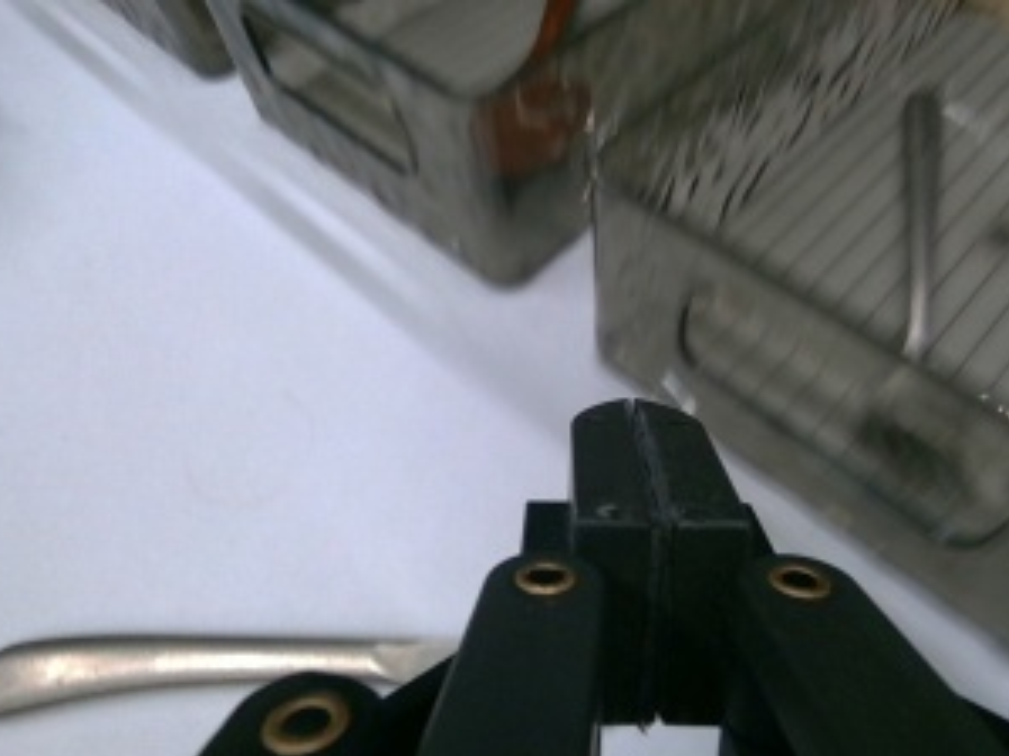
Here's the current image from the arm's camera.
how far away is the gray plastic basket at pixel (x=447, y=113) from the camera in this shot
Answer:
Depth: 7.5in.
